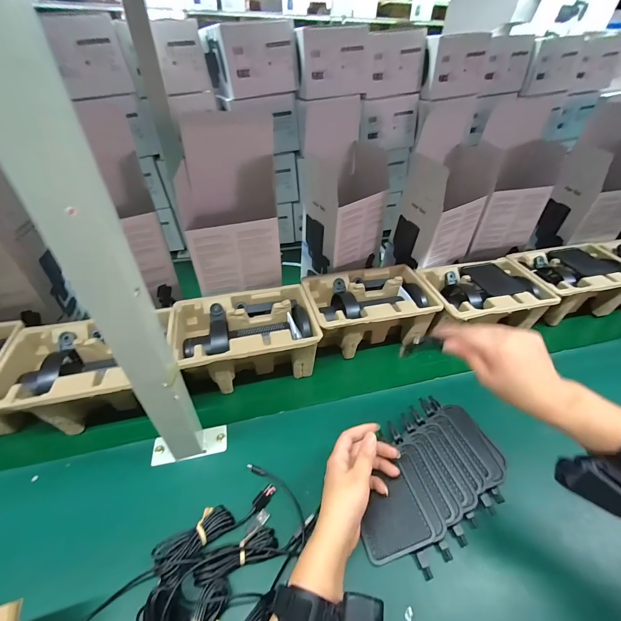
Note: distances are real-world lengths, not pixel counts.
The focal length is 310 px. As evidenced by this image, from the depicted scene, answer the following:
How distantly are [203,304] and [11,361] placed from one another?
10.51 inches

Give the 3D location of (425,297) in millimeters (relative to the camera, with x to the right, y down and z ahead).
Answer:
(211, -25, 560)

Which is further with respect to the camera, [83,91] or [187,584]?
[83,91]

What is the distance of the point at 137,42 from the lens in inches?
21.08

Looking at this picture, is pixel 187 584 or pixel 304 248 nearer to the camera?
pixel 187 584

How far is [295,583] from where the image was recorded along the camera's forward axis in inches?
11.08

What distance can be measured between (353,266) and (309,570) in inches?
20.79

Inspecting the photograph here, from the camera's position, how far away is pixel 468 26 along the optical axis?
1.702 m

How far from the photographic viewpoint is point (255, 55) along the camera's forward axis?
23.69 inches

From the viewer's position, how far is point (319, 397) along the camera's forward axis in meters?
0.578

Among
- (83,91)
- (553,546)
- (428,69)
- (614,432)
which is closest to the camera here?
(614,432)

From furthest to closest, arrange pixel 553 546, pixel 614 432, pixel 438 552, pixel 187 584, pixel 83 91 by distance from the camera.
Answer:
1. pixel 83 91
2. pixel 553 546
3. pixel 438 552
4. pixel 187 584
5. pixel 614 432

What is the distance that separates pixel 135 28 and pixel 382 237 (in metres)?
0.582

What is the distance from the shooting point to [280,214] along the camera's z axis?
32.57 inches

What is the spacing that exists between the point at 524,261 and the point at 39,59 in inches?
30.92

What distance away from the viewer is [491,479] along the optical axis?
1.280ft

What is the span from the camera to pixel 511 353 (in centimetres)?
31.9

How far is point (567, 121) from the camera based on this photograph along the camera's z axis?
3.056 feet

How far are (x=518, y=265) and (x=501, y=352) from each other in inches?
16.64

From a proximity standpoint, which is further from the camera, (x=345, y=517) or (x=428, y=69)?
(x=428, y=69)

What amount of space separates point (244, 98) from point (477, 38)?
54.1 centimetres

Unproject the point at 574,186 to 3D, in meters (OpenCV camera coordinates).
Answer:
(0.586, -0.276, 0.681)

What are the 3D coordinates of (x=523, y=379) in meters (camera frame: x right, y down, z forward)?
(0.218, 0.070, 0.314)
